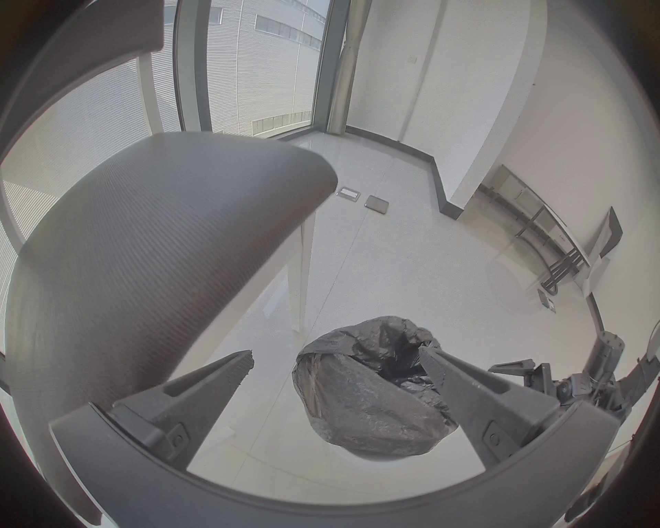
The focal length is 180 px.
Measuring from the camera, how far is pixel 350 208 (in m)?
0.861

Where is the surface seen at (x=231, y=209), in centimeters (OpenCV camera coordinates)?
(-5.0, -2.8, 8.1)

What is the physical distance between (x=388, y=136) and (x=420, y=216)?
149.2 cm

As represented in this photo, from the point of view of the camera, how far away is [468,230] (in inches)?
39.36

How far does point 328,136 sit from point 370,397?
6.908 feet

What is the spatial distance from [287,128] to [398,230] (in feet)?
4.610

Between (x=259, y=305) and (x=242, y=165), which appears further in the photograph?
(x=259, y=305)

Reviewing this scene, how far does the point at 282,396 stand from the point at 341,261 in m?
0.468

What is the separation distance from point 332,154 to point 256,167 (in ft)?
4.786

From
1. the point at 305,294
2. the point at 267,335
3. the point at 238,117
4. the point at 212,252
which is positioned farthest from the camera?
the point at 238,117

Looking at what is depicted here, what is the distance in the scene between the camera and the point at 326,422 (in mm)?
178

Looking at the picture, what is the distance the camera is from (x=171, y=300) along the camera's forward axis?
0.052m

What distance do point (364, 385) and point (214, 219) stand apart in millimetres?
239

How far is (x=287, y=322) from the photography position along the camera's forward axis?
19.01 inches

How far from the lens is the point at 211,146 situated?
0.126 m

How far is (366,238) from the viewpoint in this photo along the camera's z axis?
749 millimetres

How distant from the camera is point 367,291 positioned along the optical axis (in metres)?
0.592

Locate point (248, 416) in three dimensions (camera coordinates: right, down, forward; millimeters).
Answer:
(-194, 360, 319)

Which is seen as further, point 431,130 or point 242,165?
point 431,130

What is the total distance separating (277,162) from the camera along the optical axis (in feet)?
0.380

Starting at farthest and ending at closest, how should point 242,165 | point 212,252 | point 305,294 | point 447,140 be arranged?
point 447,140, point 305,294, point 242,165, point 212,252

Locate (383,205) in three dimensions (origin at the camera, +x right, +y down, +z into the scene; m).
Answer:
(0.298, -0.333, 0.942)
